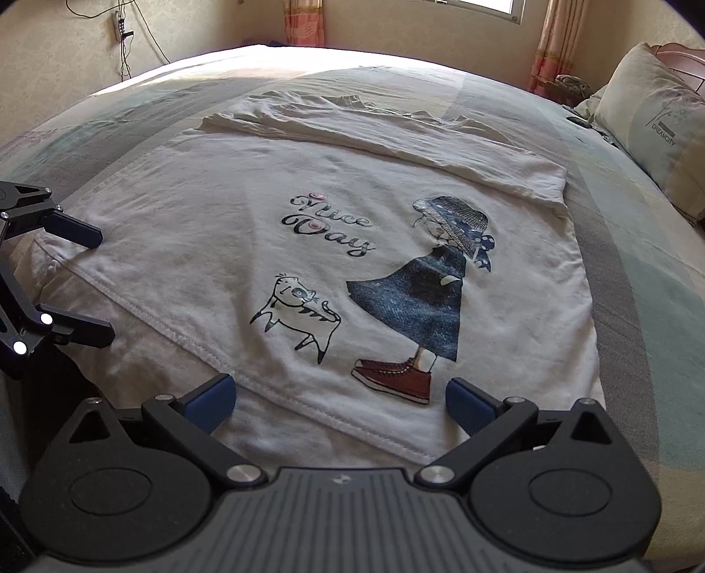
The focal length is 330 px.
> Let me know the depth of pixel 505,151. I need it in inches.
about 13.8 in
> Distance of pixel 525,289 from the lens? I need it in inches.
about 7.8 in
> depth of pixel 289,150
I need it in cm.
about 31.4 cm
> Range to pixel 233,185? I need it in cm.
about 26.1 cm
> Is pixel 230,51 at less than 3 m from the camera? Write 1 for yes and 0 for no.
1
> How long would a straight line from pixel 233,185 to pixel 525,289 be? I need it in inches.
about 9.7 in
